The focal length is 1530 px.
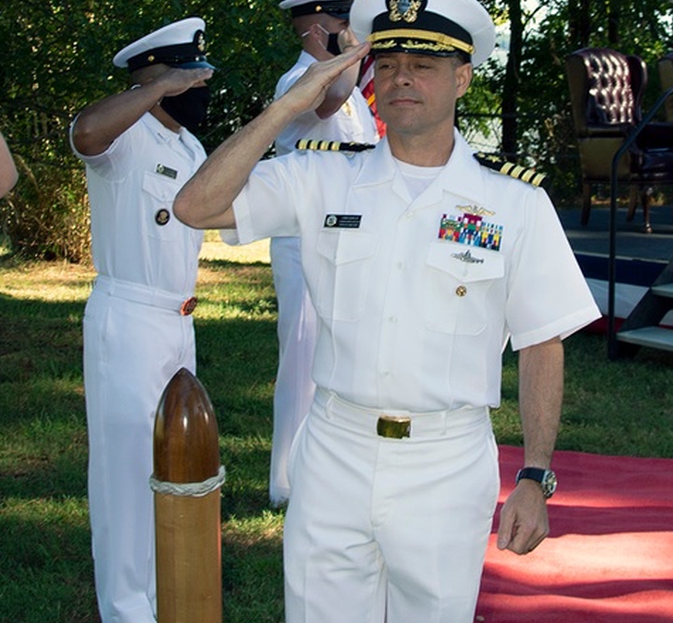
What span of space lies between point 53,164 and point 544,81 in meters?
14.6

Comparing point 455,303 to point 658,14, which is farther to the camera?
point 658,14

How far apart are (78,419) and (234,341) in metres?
2.85

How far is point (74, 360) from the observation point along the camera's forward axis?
11.5m

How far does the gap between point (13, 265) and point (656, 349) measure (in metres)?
9.08

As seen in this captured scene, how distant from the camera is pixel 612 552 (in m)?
6.83

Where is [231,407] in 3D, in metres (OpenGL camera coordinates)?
(-0.68, -0.62, -9.90)

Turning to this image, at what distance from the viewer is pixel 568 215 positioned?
50.4ft

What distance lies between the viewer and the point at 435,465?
3368 mm

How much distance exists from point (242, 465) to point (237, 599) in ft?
7.32

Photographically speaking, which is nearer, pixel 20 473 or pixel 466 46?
pixel 466 46

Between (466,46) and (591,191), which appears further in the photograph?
(591,191)

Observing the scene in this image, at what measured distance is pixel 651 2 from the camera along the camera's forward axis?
2709 cm

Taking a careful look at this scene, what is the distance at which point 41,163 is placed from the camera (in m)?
16.1

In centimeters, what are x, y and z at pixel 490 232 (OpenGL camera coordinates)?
(35, 18, -342)

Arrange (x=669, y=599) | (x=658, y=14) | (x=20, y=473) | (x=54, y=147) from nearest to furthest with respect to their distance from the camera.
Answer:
(x=669, y=599) → (x=20, y=473) → (x=54, y=147) → (x=658, y=14)

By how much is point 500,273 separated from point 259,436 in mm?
5791

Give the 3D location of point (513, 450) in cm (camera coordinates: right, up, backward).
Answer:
(104, -82, -893)

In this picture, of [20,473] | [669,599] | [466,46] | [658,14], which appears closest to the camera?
[466,46]

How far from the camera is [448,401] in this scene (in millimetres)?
3366

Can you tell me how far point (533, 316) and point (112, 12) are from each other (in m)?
6.87

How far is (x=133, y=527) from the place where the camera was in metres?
5.57

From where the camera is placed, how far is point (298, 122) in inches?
290
